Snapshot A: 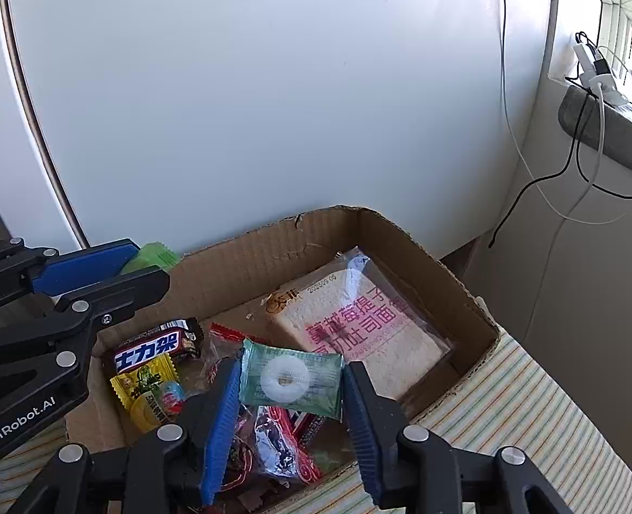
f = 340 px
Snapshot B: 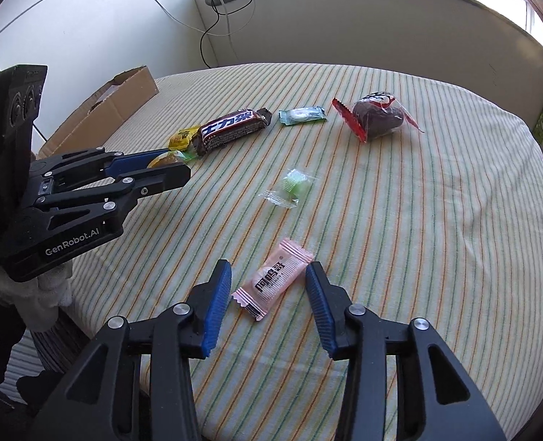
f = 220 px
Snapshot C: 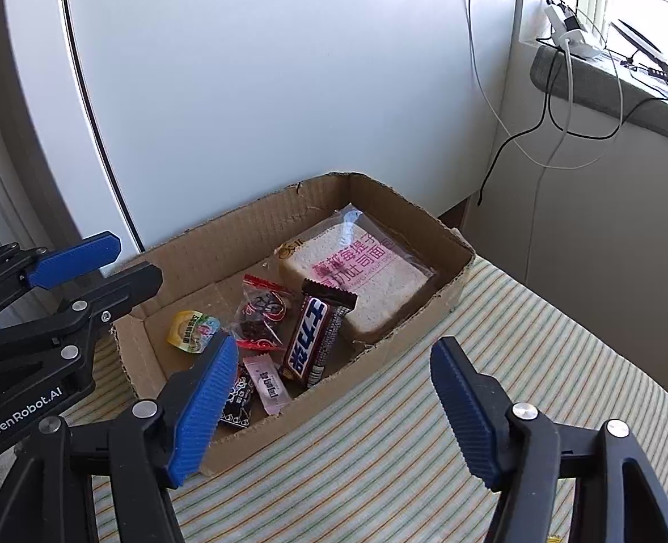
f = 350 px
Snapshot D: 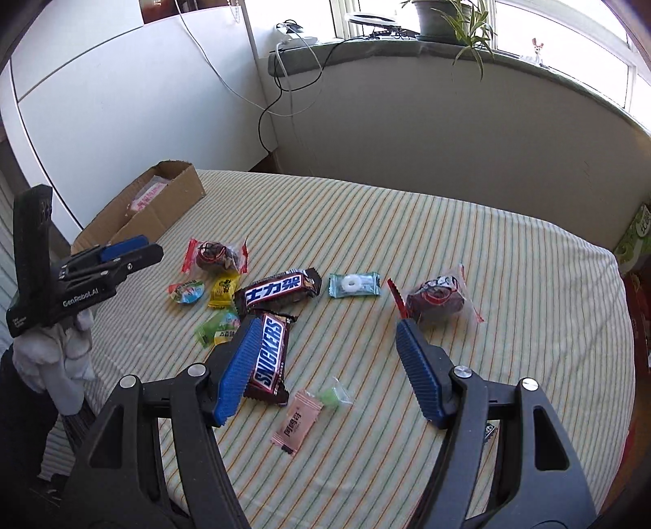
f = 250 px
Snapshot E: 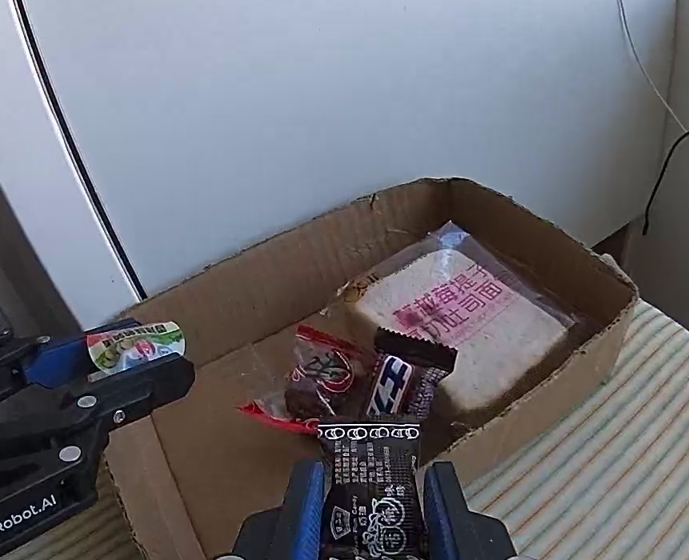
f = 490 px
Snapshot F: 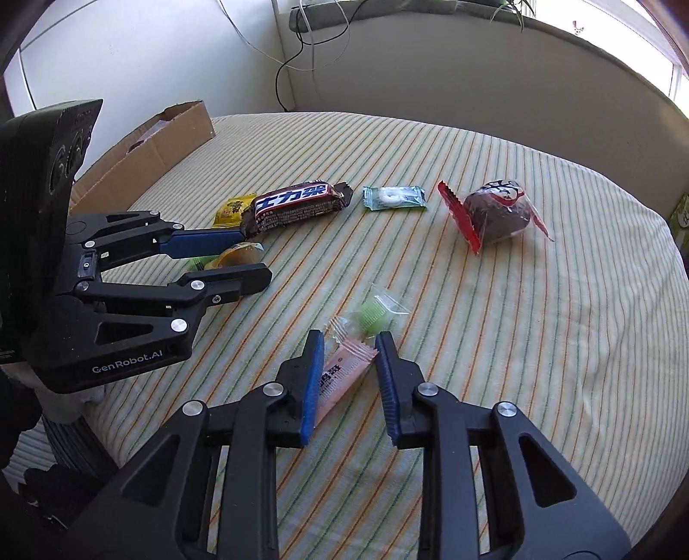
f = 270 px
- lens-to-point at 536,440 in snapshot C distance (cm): 6
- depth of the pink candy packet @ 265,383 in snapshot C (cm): 23
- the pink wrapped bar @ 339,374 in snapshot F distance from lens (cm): 11
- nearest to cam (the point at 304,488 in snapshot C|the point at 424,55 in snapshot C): point at 304,488 in snapshot C
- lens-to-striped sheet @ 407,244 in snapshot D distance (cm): 25
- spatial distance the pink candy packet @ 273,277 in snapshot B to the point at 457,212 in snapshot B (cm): 14
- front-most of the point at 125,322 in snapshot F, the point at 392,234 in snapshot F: point at 125,322 in snapshot F
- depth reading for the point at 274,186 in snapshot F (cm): 22
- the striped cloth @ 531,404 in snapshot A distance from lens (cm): 21
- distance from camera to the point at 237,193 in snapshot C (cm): 30
